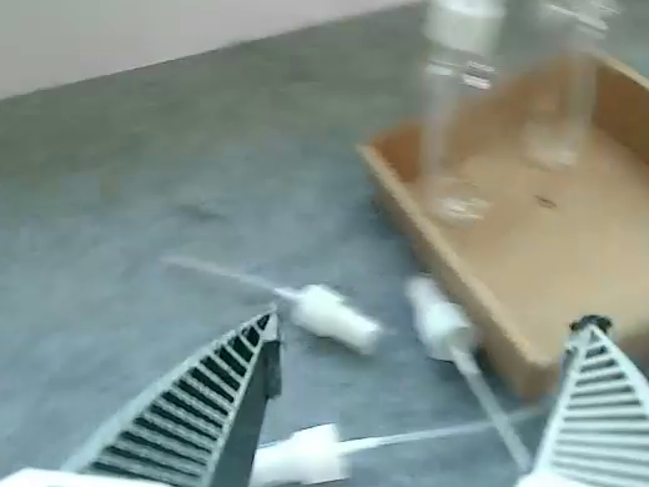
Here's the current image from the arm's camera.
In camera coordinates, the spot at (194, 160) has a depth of 14.5 in.
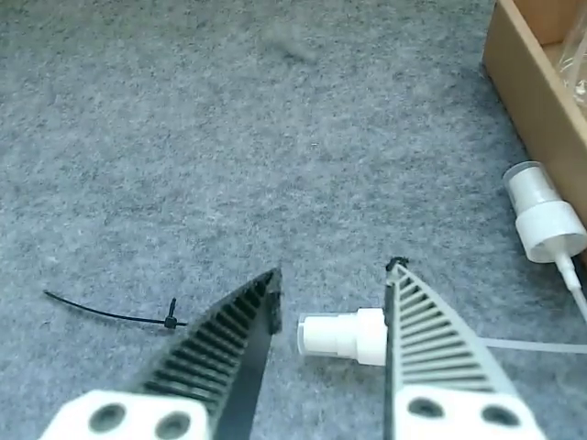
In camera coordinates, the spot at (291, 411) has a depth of 6.8 in.
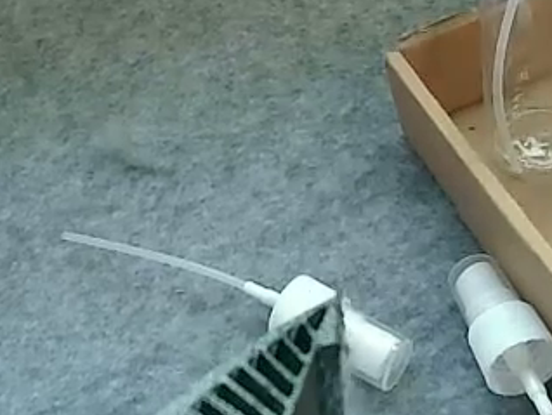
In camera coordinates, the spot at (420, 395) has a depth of 9.2 in.
